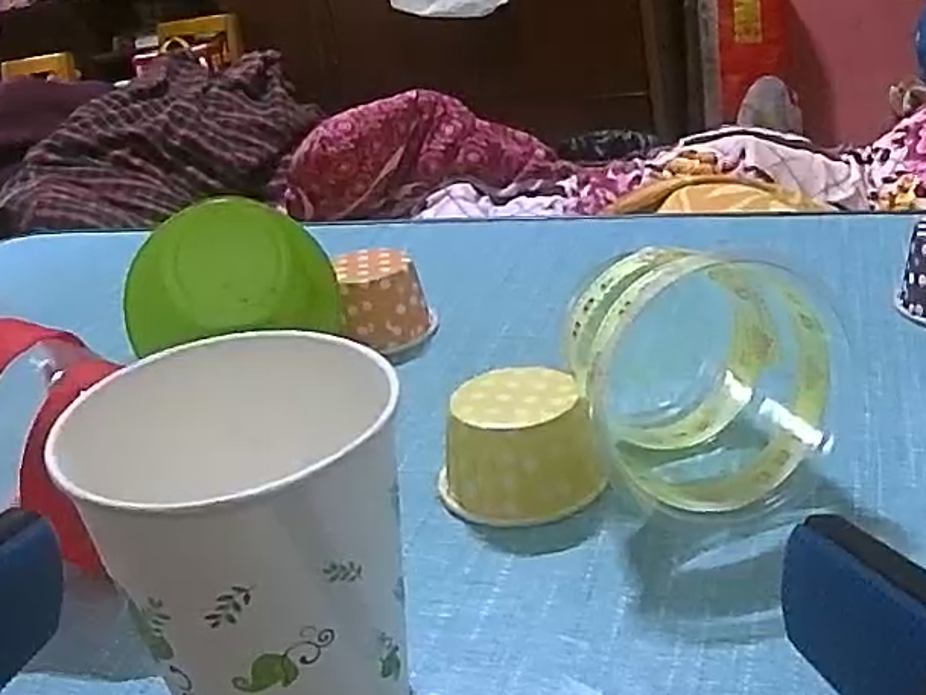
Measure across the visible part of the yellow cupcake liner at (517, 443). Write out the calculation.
Physical size ≈ 4.7 cm
Edge pixels: (507, 367), (529, 525)
Size in pixels = √((529 − 507)² + (525 − 367)²) = 160 px
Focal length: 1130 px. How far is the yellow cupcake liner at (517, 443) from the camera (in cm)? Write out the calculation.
Distance = focal length × physical size ÷ size in pixels = 1130 × 4.7 ÷ 160 = 33.2 cm
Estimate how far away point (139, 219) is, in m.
1.33
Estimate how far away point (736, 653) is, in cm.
24.5
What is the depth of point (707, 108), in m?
2.85
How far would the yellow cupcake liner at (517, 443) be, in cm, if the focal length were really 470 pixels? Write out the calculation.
Distance = focal length × physical size ÷ size in pixels = 470 × 4.7 ÷ 160 = 13.8 cm
